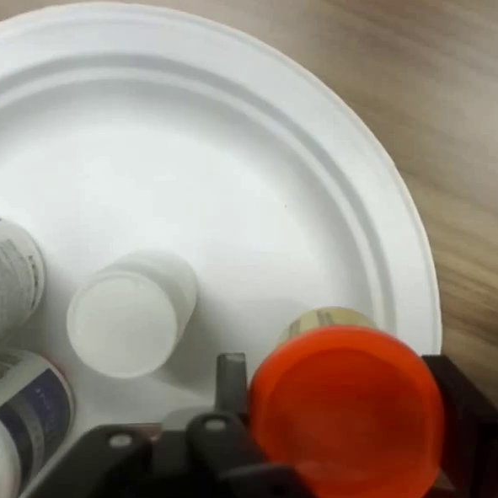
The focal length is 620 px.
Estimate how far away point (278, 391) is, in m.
0.15
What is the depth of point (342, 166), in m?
0.20
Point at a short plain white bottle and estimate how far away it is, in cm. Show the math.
Location: (131, 306)
Edges: (85, 283), (180, 338)
Size in the image = sqrt((180 - 85)^2 + (338 - 283)^2) = 110 px
Physical size: about 3.0 cm
Depth = focal length * physical size / size in the image = 620 * 3.0 / 110 = 16.9 cm
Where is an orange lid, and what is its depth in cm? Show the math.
Location: (345, 397)
Edges: (278, 346), (430, 486)
Size in the image = sqrt((430 - 278)^2 + (486 - 346)^2) = 207 px
Physical size: about 5.0 cm
Depth = focal length * physical size / size in the image = 620 * 5.0 / 207 = 15.0 cm
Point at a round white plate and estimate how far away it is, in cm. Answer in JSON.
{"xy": [109, 123], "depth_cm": 21.3}
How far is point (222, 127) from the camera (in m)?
0.21
